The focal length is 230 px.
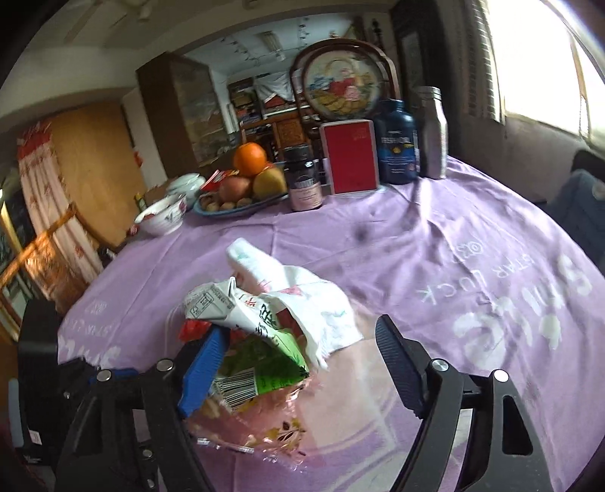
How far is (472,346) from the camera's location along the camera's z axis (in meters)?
0.148

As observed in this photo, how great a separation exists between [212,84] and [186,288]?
347.7cm

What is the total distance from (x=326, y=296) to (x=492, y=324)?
16.1 cm

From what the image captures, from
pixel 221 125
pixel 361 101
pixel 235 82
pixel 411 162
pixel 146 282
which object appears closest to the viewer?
pixel 146 282

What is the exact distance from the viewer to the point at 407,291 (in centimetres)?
21.8

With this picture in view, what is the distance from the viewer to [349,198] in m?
0.422

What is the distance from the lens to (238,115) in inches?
169.87

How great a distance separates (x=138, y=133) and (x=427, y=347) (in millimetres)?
2800

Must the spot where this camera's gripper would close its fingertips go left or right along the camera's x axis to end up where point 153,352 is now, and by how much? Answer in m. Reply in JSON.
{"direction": "left", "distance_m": 0.172}

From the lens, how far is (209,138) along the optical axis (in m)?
2.419

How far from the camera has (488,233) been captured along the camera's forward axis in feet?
0.844

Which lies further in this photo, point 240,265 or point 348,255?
point 348,255

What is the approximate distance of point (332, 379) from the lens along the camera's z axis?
0.163 metres

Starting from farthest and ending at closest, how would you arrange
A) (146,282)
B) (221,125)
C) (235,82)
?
1. (235,82)
2. (221,125)
3. (146,282)

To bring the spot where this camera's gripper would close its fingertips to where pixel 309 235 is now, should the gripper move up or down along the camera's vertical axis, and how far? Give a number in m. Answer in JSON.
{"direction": "up", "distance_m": 0.069}

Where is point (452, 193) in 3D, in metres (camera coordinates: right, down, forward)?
(0.287, -0.126, 0.375)

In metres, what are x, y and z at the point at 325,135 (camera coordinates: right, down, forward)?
(0.039, -0.226, 0.389)

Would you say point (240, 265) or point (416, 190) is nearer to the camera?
point (240, 265)

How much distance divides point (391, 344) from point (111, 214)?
2.327m

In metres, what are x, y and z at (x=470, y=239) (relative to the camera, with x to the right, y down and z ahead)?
(0.224, -0.025, 0.256)

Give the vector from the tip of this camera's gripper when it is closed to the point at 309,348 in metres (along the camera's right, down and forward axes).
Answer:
(0.002, 0.020, 0.008)

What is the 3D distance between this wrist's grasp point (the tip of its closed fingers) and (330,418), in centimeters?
8.0

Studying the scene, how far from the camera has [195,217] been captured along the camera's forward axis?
537 millimetres

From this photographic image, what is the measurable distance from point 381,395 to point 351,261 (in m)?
0.163

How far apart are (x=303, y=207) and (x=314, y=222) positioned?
0.056 metres

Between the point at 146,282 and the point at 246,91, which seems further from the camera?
the point at 246,91

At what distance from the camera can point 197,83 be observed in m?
2.006
